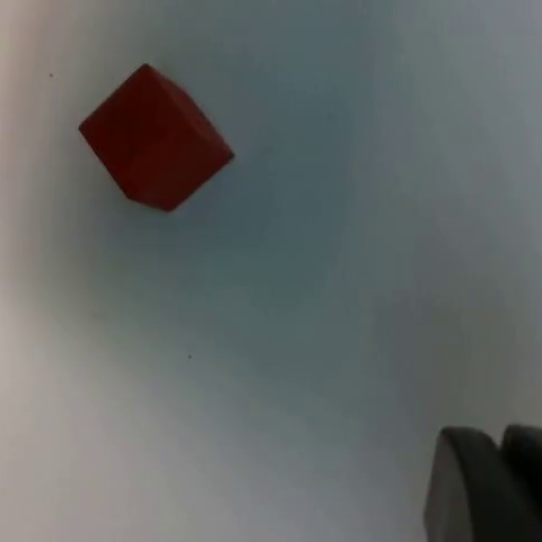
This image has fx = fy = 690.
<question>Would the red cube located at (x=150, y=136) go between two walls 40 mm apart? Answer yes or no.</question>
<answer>No.</answer>
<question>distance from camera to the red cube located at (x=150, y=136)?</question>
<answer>Somewhere near 34.7 cm.</answer>
